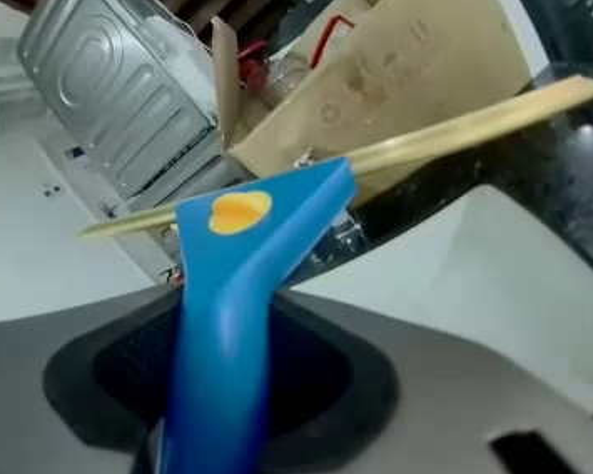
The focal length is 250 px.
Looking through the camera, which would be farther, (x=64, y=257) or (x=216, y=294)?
(x=64, y=257)

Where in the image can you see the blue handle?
(224, 378)

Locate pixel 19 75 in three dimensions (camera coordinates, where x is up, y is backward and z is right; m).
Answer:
(1.122, -0.880, -2.088)

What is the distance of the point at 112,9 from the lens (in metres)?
0.402

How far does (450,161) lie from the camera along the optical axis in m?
0.398

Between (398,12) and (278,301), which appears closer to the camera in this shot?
(278,301)

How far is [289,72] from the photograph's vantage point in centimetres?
56.6

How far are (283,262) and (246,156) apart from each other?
356 millimetres

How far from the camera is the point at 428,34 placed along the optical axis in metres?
0.285

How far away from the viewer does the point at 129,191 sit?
744mm

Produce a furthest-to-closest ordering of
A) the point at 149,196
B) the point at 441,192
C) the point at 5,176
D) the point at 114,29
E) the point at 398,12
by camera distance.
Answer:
1. the point at 5,176
2. the point at 149,196
3. the point at 114,29
4. the point at 441,192
5. the point at 398,12

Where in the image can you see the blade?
[438, 142]

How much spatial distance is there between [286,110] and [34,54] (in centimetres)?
100.1

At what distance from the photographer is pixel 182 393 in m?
0.089

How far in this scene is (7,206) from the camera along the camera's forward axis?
115.5cm

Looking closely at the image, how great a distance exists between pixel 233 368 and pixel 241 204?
7.0 centimetres

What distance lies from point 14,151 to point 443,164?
9.388ft

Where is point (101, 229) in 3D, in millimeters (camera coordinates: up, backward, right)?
(-2, -147, -137)

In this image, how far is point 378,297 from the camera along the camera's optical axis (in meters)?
0.342
